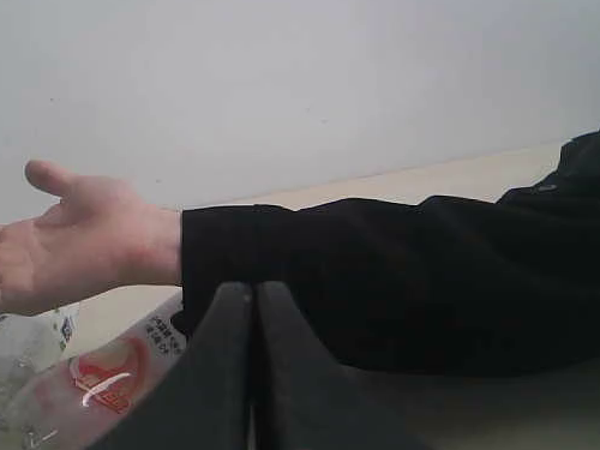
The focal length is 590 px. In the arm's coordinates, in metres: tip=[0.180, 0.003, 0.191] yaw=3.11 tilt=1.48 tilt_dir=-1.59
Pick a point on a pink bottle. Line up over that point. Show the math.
Pink bottle: pixel (103, 383)
Going straight down, the gripper lands: below the picture
Gap right in the picture: about -0.116 m
Gap up in the picture: about 0.160 m
Picture right, in the arm's axes = (cos(yaw), sin(yaw)) = (cos(3.11), sin(3.11)) = (-1.000, 0.032)
Picture up, in the arm's axes = (-sin(yaw), cos(yaw)) = (-0.032, -1.000)
Move = gap right * picture right + gap up * picture up = -0.116 * (-1.000, 0.032) + 0.160 * (-0.032, -1.000) = (0.111, -0.164) m
New position = tip + move = (0.180, 0.003) + (0.111, -0.164) = (0.291, -0.161) m
Length of the move = sqrt(0.111^2 + (-0.164)^2) = 0.198 m
Already lined up (within 0.02 m)? 0.198 >= 0.02, so no
